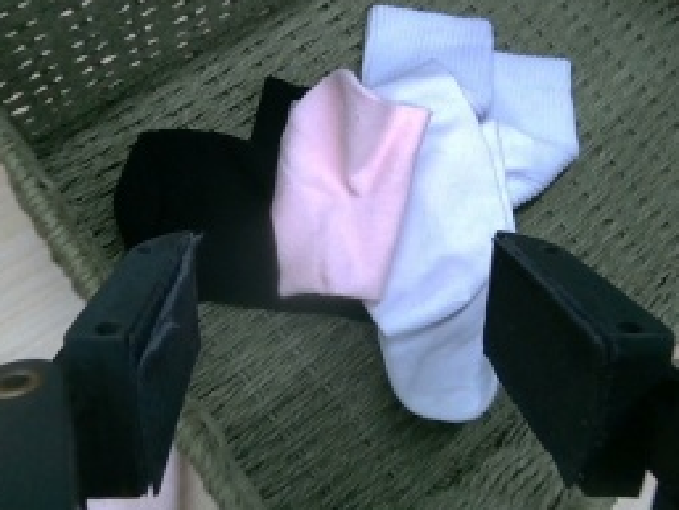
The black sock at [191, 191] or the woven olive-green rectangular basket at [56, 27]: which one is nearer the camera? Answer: The woven olive-green rectangular basket is the nearer one.
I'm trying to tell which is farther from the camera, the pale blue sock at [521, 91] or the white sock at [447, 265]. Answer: The pale blue sock, by depth.
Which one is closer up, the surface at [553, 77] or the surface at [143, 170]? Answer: Looks like the surface at [143, 170].
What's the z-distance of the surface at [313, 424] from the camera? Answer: Somewhere near 26.4 centimeters.
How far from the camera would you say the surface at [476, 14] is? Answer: It's 34.3 centimeters away.
